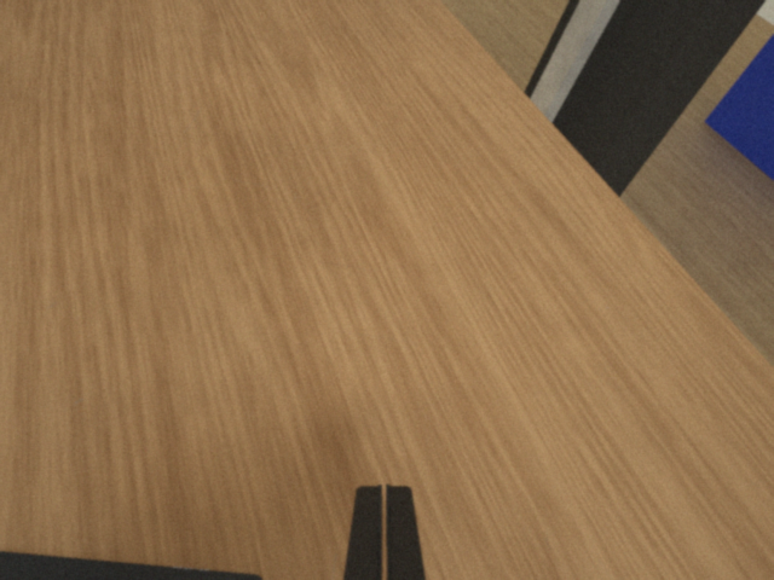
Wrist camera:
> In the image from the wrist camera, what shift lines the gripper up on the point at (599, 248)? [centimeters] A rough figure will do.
right 13, up 3
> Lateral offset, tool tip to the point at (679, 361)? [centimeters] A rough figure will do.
right 15
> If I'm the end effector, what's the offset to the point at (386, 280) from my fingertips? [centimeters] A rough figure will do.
right 0, up 2, forward 13
